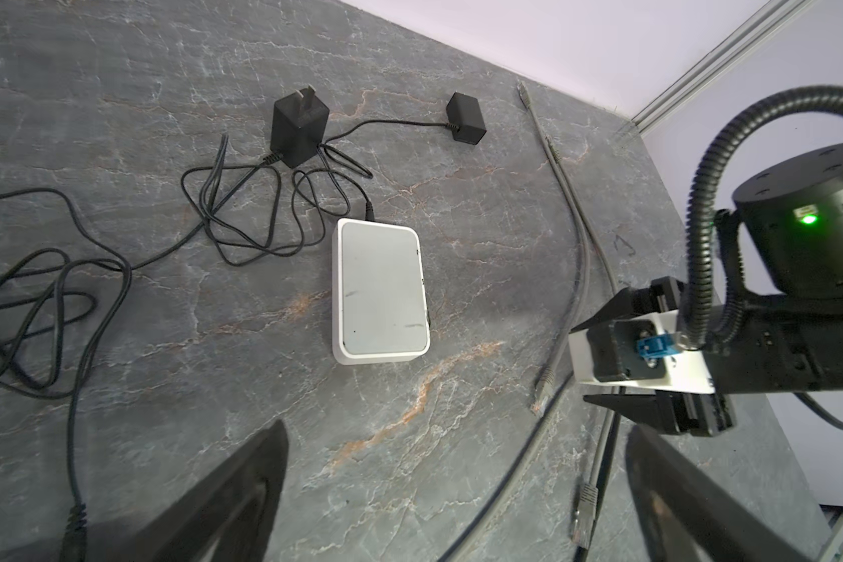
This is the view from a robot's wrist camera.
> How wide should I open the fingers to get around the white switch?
approximately 2.9 inches
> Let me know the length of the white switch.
approximately 4.2 inches
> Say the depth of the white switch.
approximately 10.3 inches
